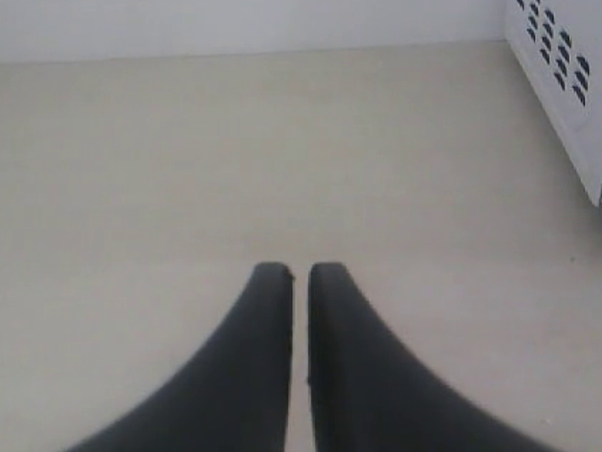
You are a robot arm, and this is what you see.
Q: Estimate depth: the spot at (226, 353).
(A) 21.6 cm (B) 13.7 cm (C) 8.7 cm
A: (C) 8.7 cm
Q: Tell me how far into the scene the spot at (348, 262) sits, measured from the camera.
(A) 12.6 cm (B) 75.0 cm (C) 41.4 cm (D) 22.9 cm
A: (C) 41.4 cm
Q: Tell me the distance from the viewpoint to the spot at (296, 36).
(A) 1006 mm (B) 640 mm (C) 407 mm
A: (B) 640 mm
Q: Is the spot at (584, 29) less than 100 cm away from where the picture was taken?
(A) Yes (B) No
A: (A) Yes
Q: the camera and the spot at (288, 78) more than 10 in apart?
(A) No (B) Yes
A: (B) Yes
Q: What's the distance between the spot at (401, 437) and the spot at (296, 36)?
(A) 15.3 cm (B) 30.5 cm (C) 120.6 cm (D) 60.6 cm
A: (D) 60.6 cm
